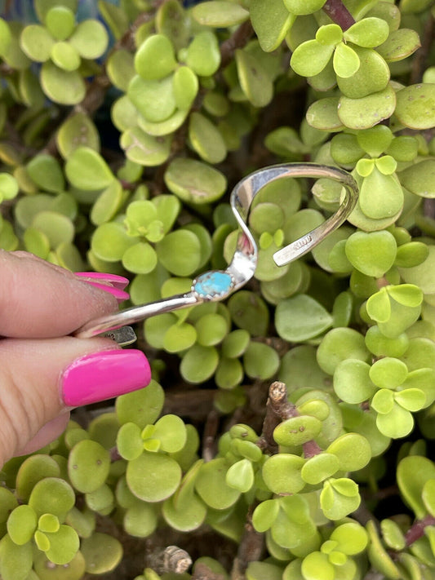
**Which is closest to the camera between the turquoise stone at (213, 285) and the round green leaf at (194, 181)?**
the turquoise stone

**What's the straight distance from the turquoise stone at (213, 285) over to the round green leaf at (194, 181)? No need to be exact.**
0.05 metres

**Would you say the point at (201, 212) is behind the point at (43, 377), depth-wise, from the camera's view? Reply YES or NO.**
YES

